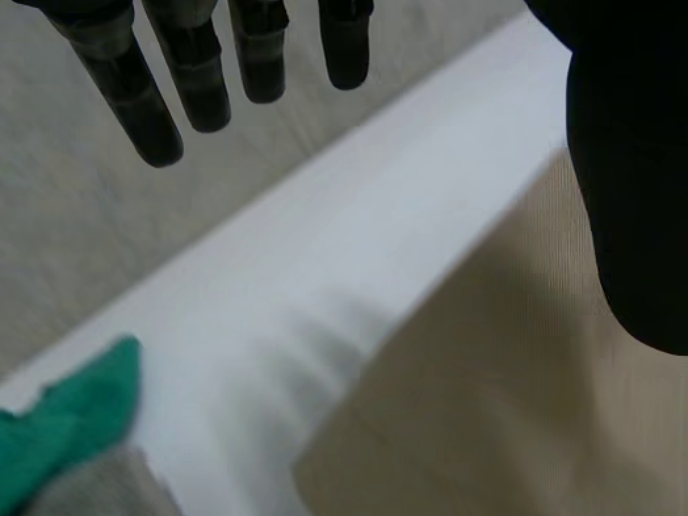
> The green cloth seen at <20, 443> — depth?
22.7 cm.
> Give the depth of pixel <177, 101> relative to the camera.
Estimated at 53.8 cm.
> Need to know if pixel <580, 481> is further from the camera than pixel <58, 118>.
No.
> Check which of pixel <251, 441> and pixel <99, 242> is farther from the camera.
The farther one is pixel <99, 242>.
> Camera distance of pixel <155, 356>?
I'd estimate 36.8 cm.
